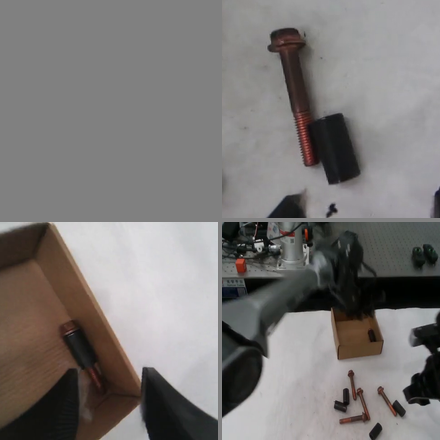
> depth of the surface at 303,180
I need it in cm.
About 17.6 cm from the camera.
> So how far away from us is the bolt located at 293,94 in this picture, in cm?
It's roughly 16.7 cm from the lens.
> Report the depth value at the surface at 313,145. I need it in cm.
17.0 cm, roughly.
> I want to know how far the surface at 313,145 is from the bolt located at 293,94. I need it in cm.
roughly 2.6 cm
